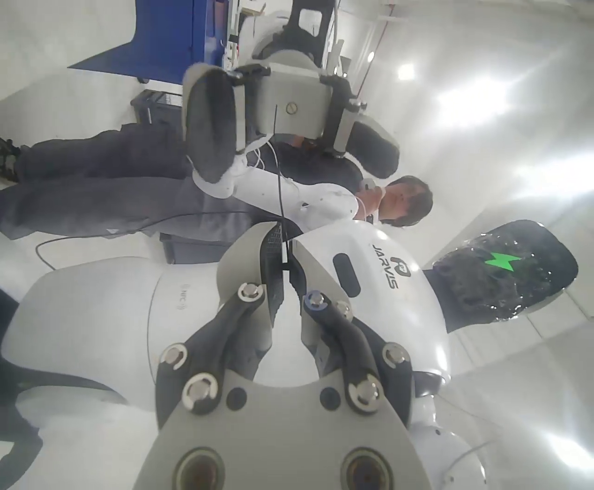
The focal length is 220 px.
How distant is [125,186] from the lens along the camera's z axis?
2.098 feet

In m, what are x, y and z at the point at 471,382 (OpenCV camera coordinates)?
(3.523, 2.625, 3.991)

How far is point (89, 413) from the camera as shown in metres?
0.27

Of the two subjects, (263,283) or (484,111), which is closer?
(263,283)

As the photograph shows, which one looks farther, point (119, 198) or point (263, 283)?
point (119, 198)

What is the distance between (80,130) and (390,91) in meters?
6.29

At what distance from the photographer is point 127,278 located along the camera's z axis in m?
0.30

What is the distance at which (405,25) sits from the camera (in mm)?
4665

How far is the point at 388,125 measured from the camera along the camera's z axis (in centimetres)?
535.9

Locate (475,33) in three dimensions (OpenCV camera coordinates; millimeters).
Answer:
(3389, -3820, 3509)

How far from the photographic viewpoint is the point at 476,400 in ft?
12.47

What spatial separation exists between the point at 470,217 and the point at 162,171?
5.11 metres

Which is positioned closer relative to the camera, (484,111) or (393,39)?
(484,111)

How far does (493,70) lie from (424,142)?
1.58 meters

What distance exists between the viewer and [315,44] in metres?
0.18

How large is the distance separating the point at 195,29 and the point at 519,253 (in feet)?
2.77

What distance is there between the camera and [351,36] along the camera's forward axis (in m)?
5.18
